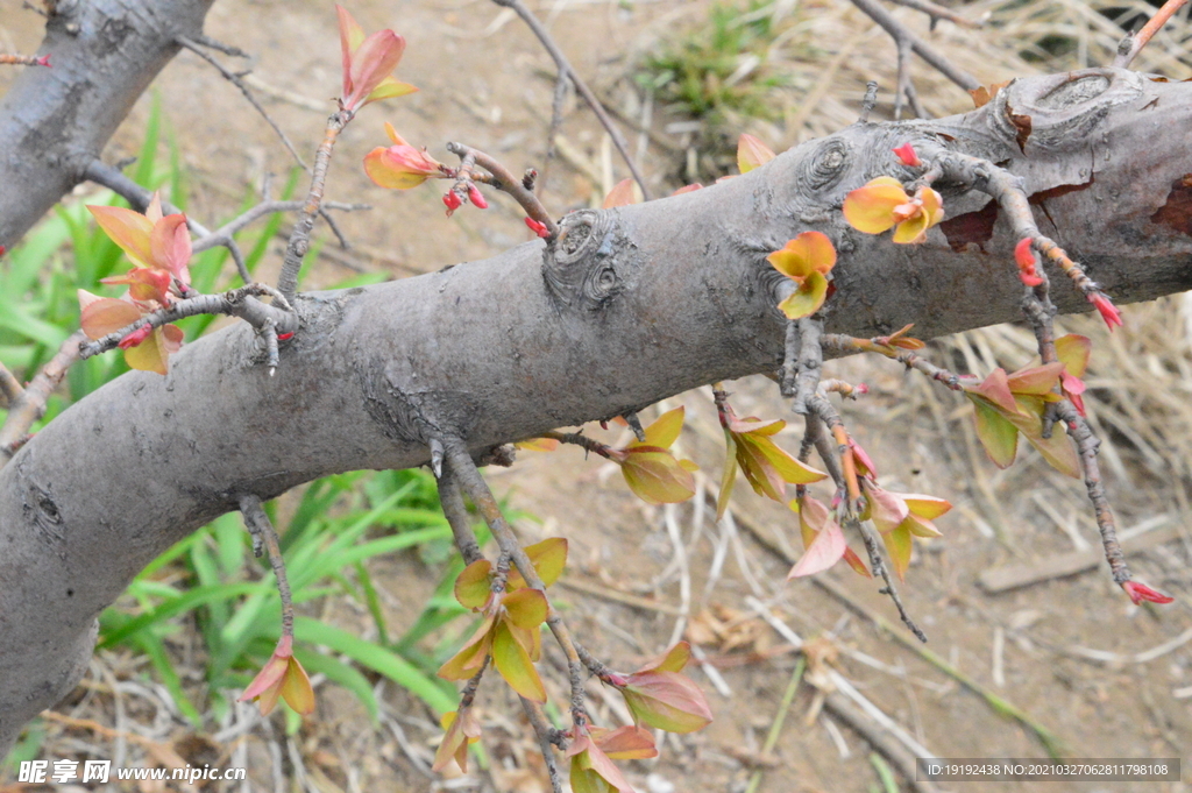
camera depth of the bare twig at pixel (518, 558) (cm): 34
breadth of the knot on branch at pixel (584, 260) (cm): 3
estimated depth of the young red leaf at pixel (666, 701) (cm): 35
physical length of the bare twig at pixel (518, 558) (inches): 4
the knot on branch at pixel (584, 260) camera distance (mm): 336
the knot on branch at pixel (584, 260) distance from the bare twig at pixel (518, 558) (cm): 9
